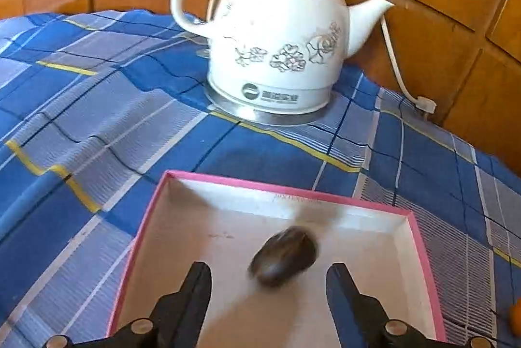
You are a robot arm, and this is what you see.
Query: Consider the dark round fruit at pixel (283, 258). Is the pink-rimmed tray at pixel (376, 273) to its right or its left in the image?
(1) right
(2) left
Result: 1
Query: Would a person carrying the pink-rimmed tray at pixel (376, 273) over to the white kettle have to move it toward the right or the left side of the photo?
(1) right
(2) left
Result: 2
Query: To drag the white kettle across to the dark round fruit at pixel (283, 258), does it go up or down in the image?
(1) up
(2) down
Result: 2
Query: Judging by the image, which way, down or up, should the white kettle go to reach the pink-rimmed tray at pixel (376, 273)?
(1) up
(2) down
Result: 2
